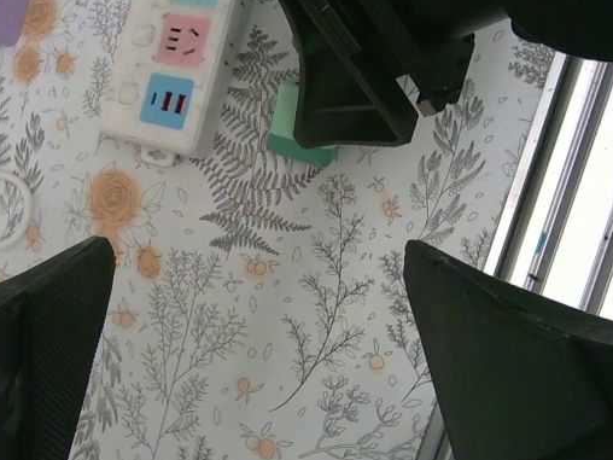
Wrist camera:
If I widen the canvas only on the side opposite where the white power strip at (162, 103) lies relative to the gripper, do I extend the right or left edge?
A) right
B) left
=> A) right
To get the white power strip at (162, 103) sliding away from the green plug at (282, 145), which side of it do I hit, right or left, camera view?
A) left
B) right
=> B) right
